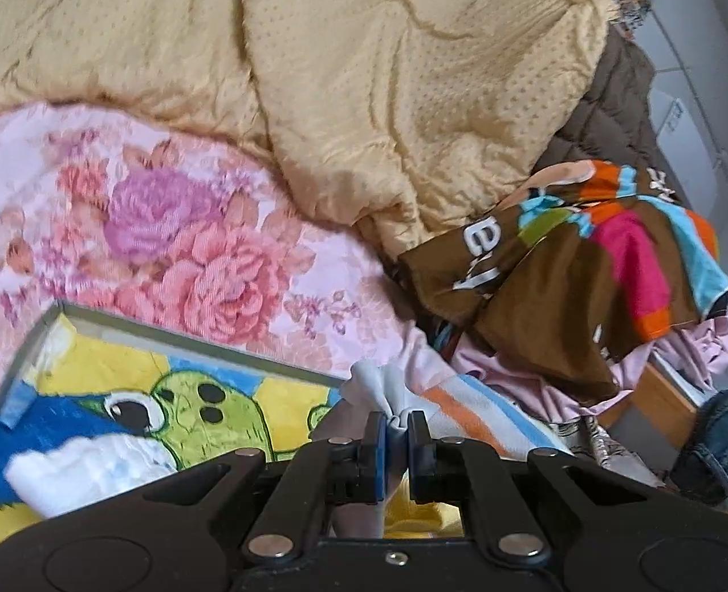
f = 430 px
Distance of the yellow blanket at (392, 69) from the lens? 69.6cm
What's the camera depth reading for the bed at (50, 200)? 31.4cm
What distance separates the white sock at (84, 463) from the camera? 14.6cm
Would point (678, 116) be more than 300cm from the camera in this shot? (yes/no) No
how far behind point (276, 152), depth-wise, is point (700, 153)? 77.4cm
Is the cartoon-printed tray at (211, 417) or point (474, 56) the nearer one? The cartoon-printed tray at (211, 417)
